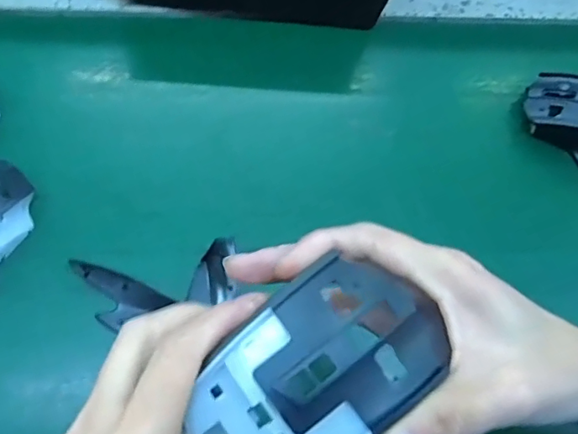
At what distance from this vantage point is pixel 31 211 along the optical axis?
340mm

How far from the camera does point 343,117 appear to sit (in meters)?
0.456

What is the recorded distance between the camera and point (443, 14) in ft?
1.642

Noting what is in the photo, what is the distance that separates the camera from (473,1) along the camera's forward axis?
0.514 m

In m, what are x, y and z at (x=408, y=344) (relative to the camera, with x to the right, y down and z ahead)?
(0.041, 0.046, 0.201)

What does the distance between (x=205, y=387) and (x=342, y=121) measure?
31.3cm

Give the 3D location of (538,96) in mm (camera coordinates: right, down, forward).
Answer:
(195, -99, 454)

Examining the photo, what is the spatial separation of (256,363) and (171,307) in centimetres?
4.9

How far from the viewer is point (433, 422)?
188 mm

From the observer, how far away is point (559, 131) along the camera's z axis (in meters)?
0.444

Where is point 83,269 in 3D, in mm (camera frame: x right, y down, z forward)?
(-136, 34, 325)

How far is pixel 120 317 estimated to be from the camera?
0.326 metres

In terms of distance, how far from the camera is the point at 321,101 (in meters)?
0.448

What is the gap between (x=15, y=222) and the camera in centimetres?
32.3
